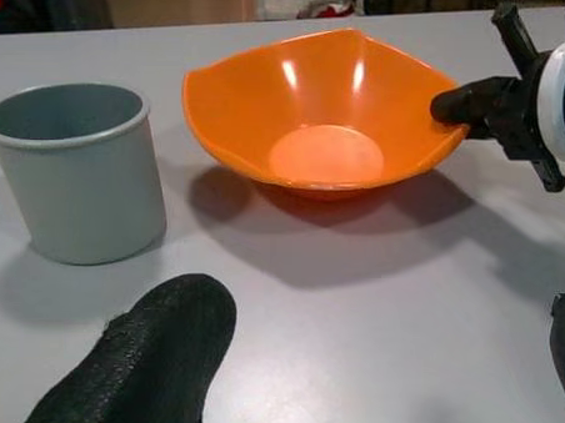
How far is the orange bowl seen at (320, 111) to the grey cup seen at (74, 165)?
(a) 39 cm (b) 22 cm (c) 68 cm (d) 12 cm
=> b
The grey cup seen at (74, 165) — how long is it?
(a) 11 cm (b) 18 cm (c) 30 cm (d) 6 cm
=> a
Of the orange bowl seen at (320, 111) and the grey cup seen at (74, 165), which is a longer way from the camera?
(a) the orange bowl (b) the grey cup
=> a
